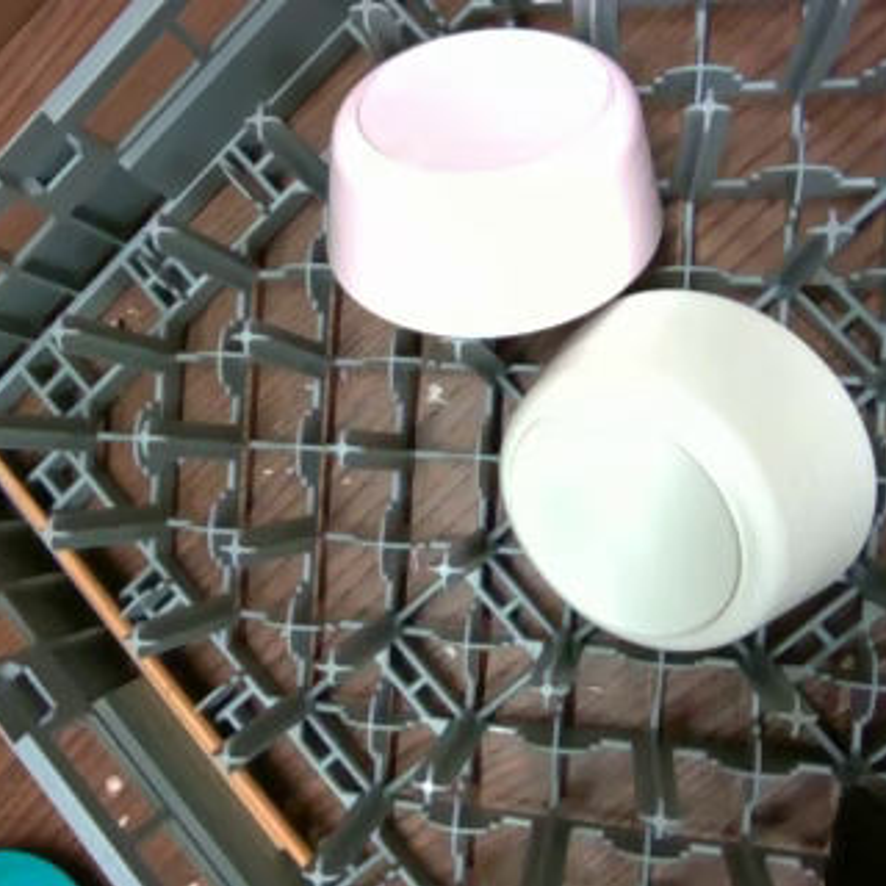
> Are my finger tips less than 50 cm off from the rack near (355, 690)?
yes
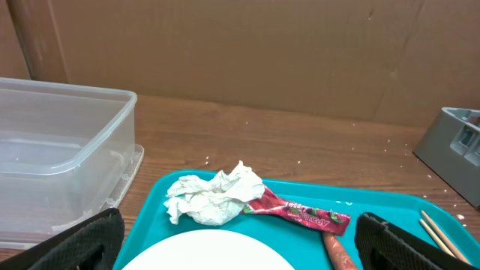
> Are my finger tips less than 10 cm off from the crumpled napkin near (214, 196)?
no
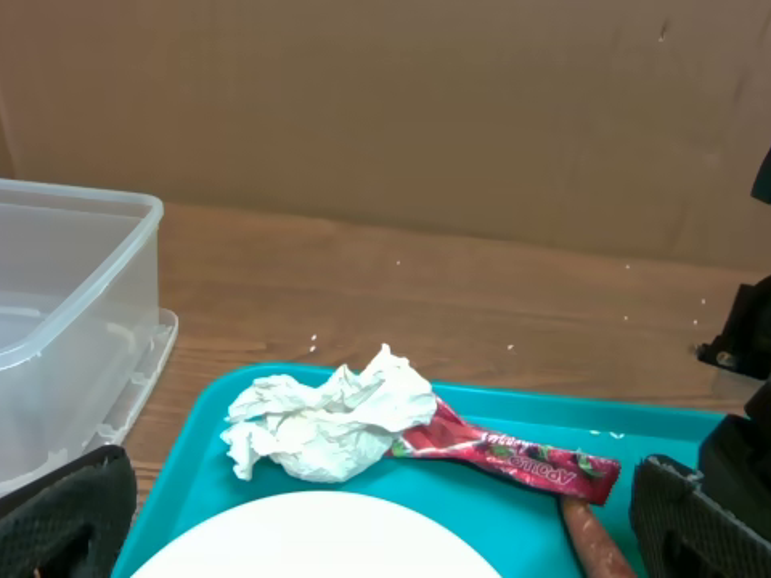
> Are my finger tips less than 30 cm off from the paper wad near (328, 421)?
yes
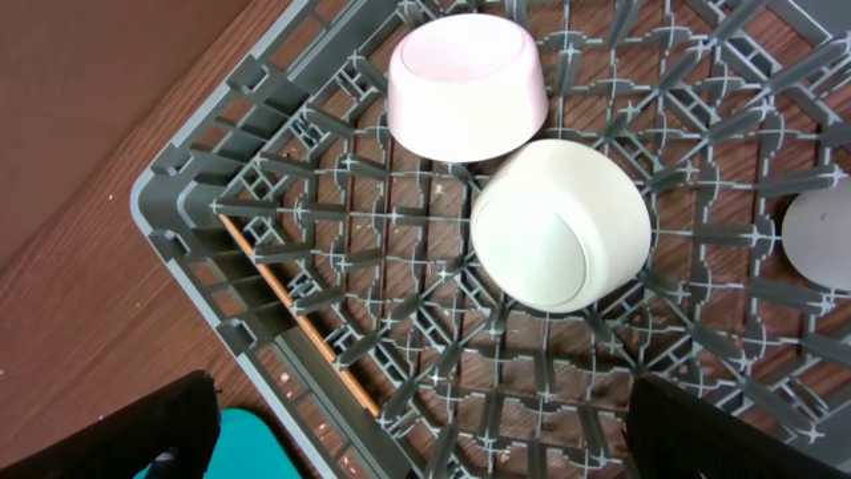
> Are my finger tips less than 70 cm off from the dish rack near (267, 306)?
yes
